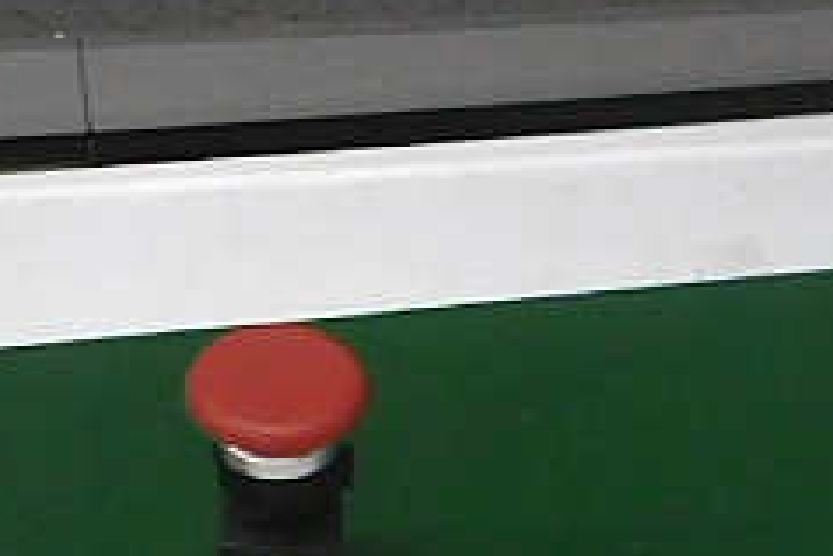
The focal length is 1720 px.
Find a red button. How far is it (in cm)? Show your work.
Pixel: (281, 393)
Edges: (187, 391), (369, 391)
Span in the image = 369 - 187 = 182 px
Physical span ≈ 3.9 cm
Distance from the camera = focal length × physical span / span in the image = 1720 × 3.9 / 182 = 36.9 cm
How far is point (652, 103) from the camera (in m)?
0.68
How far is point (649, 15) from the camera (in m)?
0.64
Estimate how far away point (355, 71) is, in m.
0.65
